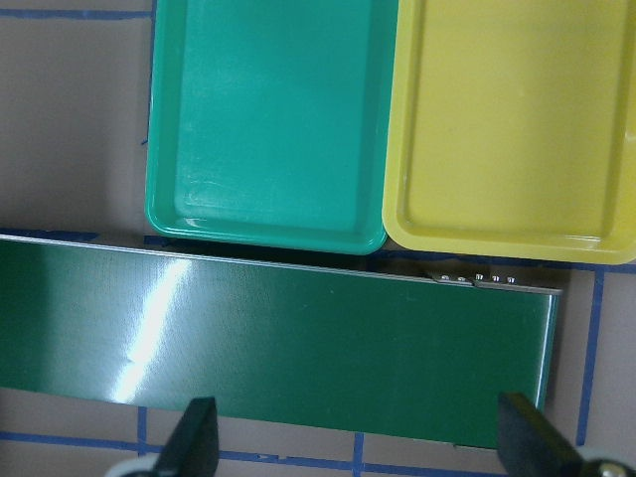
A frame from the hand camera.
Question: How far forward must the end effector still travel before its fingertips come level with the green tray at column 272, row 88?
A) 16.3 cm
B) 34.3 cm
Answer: B

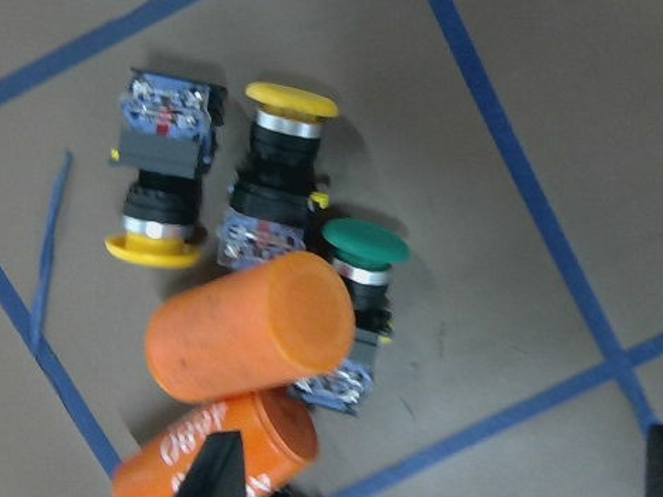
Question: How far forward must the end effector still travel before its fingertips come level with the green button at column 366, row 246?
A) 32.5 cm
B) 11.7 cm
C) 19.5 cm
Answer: B

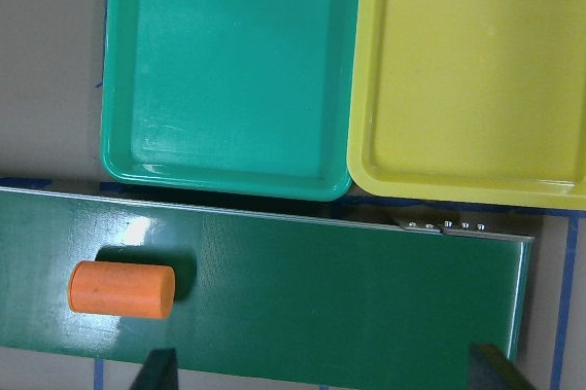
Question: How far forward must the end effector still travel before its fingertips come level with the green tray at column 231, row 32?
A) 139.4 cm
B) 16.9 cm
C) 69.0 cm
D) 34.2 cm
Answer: D

